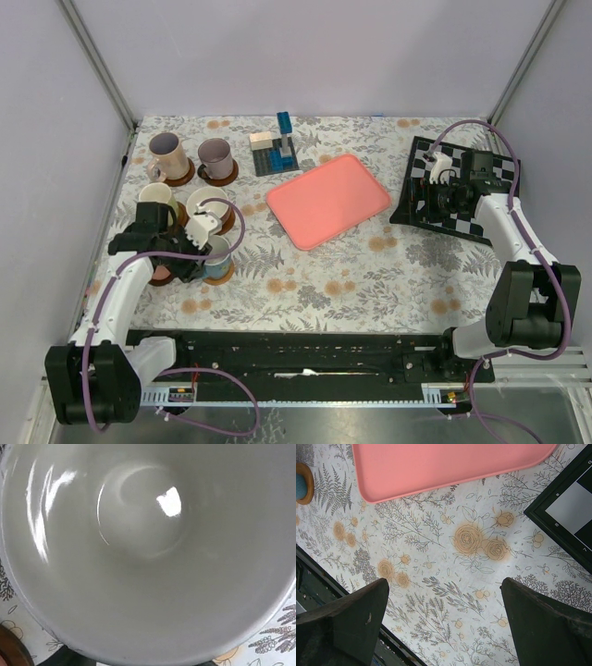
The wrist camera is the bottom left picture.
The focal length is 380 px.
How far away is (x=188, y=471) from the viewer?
122 mm

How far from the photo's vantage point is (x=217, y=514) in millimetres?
118

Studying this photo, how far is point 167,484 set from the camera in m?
0.13

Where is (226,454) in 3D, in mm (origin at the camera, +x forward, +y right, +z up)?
(108, 21, 27)

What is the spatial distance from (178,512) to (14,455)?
0.06 m

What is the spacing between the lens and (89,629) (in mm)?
108

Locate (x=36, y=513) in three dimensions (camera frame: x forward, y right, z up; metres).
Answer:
(0.106, -0.031, 0.011)

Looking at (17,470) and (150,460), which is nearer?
(17,470)

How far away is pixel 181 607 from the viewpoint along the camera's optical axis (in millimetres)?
112

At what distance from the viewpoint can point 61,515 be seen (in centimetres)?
11.4

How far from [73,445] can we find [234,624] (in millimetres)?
66

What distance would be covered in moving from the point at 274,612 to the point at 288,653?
0.482 ft

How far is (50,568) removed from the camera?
110 millimetres

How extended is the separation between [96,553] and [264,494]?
55 millimetres

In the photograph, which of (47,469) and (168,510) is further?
(168,510)

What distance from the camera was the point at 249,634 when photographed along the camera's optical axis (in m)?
0.10

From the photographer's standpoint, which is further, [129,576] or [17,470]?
[129,576]

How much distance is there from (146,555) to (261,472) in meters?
0.05

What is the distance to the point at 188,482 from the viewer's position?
12.4 centimetres

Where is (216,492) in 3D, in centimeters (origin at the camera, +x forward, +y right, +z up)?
(11.7, 2.0, 1.8)
